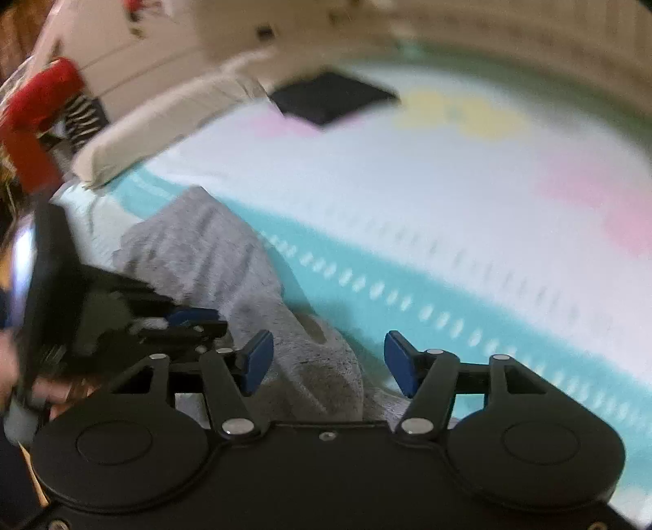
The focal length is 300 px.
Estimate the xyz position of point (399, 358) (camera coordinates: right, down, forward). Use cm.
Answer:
(2.5, 3.3, 10.8)

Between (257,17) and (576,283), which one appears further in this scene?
(257,17)

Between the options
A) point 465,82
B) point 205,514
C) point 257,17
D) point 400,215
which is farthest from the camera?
point 257,17

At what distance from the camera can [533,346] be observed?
0.684 feet

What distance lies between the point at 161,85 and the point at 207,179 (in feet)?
2.219

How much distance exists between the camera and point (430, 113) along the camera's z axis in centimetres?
53.8

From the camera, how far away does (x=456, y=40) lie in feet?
2.696

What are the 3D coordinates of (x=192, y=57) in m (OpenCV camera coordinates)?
(-0.492, -0.755, 0.793)

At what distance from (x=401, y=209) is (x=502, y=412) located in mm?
307

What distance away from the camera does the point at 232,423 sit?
0.056m

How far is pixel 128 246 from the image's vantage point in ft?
1.058

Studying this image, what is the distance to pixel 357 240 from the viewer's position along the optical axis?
1.037ft

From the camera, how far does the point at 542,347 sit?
206 millimetres

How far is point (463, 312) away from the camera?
0.242m

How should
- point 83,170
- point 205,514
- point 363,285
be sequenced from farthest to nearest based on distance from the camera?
point 83,170
point 363,285
point 205,514

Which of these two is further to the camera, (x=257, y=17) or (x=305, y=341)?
(x=257, y=17)

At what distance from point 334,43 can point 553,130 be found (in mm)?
855

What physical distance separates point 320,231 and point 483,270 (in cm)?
17.8

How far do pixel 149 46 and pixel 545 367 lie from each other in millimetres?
1206

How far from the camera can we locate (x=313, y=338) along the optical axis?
8.86 inches

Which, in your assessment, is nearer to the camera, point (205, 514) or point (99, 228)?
point (205, 514)

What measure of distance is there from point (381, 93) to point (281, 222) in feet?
1.395

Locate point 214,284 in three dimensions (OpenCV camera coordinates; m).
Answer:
(-0.108, 0.012, 0.267)
